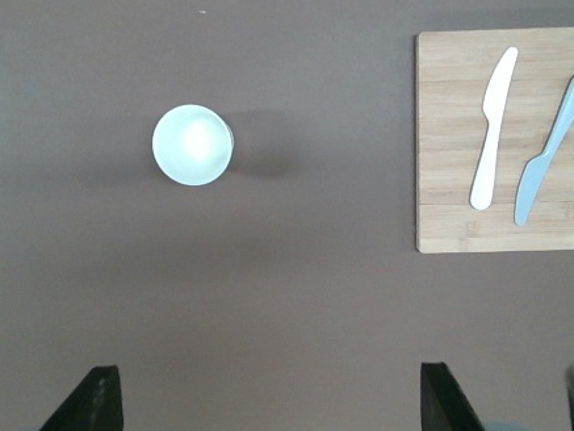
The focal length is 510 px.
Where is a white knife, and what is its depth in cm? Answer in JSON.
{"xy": [501, 79], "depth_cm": 53.2}
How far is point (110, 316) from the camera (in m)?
0.590
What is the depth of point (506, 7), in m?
0.538
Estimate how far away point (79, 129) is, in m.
0.564
